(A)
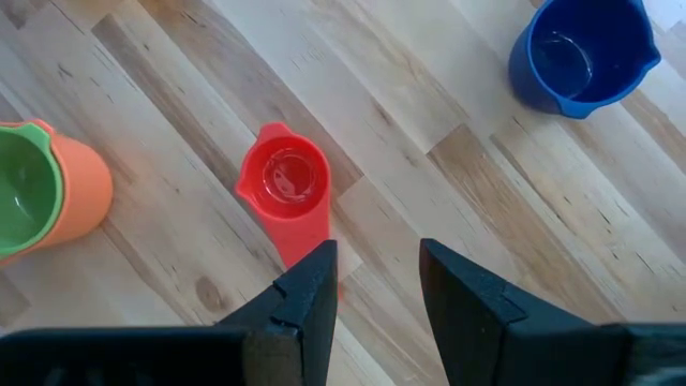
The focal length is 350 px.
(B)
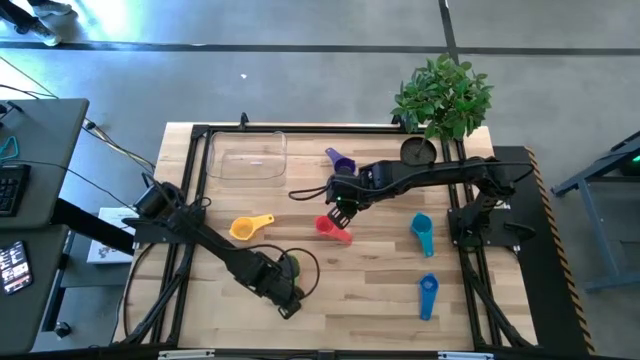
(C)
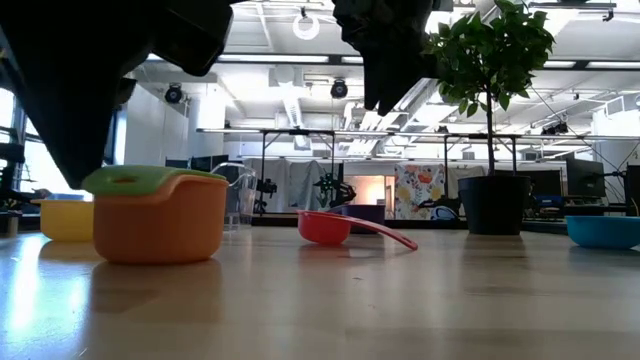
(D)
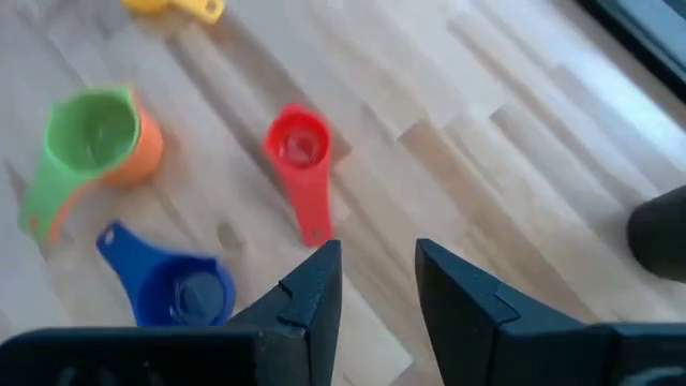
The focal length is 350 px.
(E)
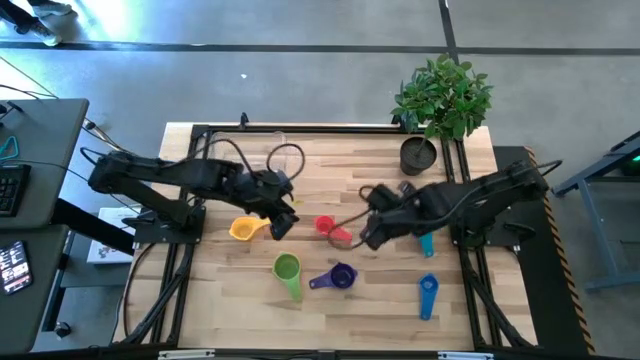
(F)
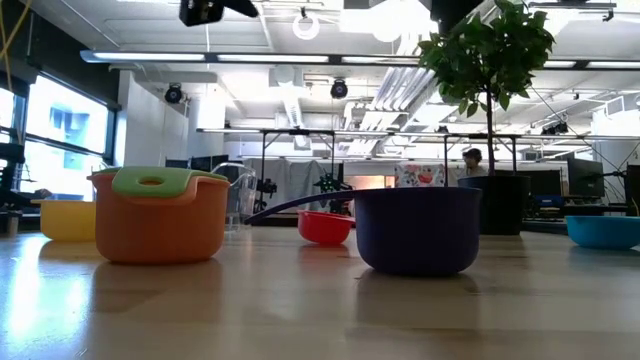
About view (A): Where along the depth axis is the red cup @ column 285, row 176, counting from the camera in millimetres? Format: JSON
{"value_mm": 261}

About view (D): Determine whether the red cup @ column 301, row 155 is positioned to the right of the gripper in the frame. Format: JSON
{"value": false}

